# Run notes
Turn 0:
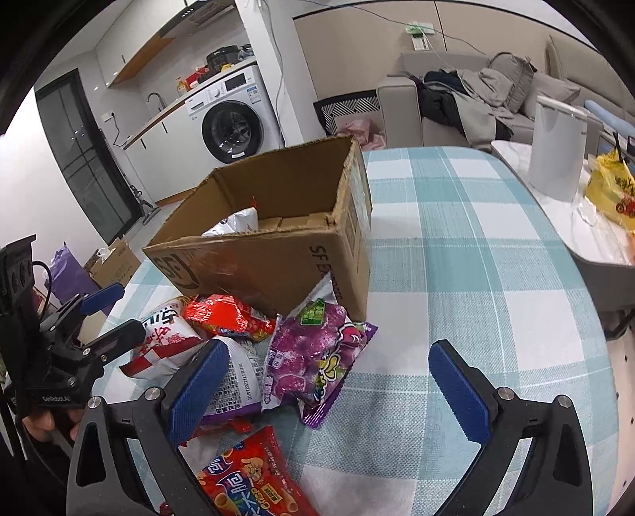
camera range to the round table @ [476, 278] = 8.4 in
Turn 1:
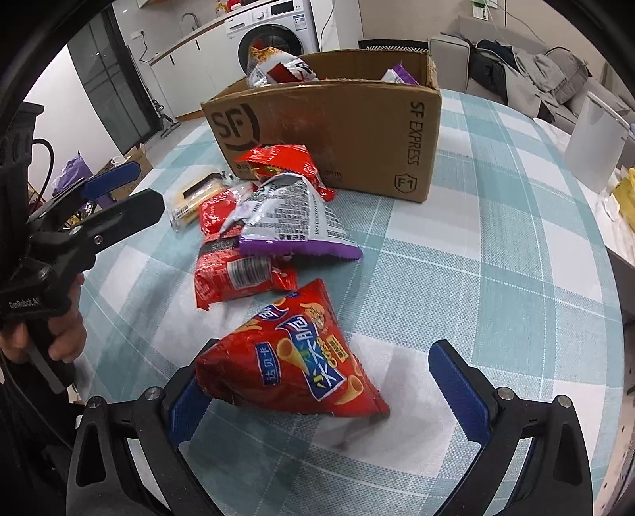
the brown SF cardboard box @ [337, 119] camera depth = 6.2 in
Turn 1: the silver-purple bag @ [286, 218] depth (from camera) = 5.2 in
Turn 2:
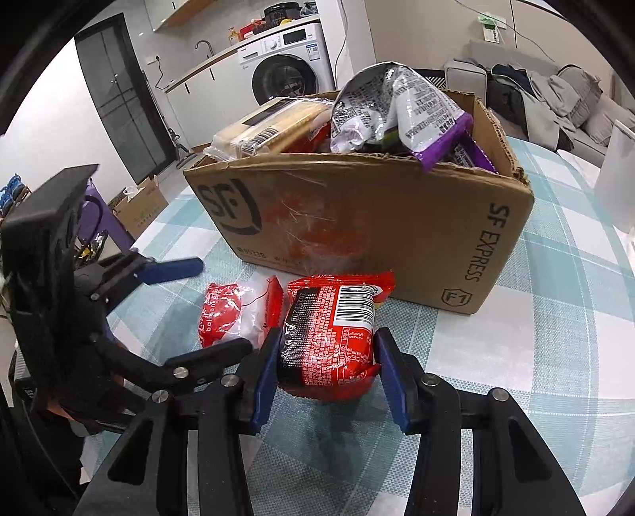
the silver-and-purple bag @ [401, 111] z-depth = 3.3 in
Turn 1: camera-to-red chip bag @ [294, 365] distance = 3.8 in
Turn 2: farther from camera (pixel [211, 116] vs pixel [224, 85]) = pixel [211, 116]
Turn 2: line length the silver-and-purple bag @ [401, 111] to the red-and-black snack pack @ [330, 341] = 4.1 in
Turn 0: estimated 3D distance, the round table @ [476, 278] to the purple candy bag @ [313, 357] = 7.0 in
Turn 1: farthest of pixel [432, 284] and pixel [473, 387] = pixel [432, 284]
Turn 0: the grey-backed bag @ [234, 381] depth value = 5.5 in
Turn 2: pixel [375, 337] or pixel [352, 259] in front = pixel [375, 337]
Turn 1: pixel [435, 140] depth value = 5.7 in
